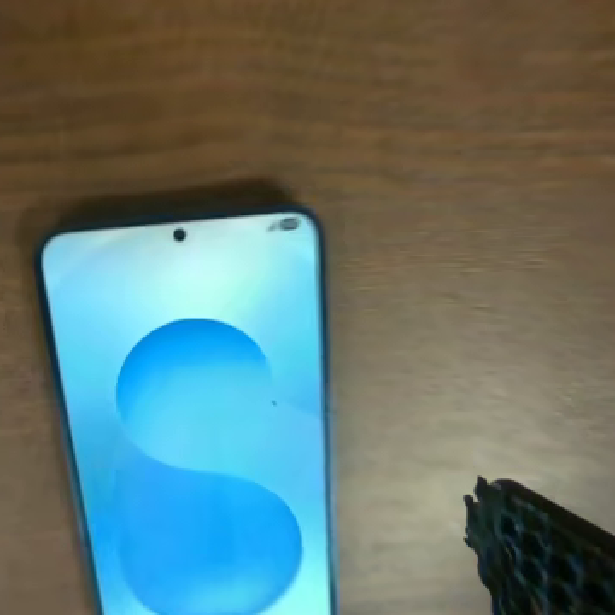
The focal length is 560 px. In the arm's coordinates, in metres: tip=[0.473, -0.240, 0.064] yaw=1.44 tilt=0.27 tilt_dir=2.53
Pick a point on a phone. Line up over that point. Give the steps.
Phone: pixel (183, 304)
Where the gripper would land: (197, 383)
Gap right in the picture ≈ -0.004 m
Gap up in the picture ≈ 0.022 m
Picture right, in the arm's axes = (cos(yaw), sin(yaw)) = (cos(1.44), sin(1.44)) = (0.130, 0.991)
Picture up, in the arm's axes = (-sin(yaw), cos(yaw)) = (-0.991, 0.130)
Move = gap right × picture right + gap up × picture up = -0.004 × (0.130, 0.991) + 0.022 × (-0.991, 0.130) = (-0.022, -0.001) m
Target = tip + move = (0.473, -0.240) + (-0.022, -0.001) = (0.451, -0.241) m
Length of the move = √((-0.022)² + (-0.001)²) = 0.022 m
Lined up before moving (within 0.02 m)? 0.022 ≥ 0.02, so no
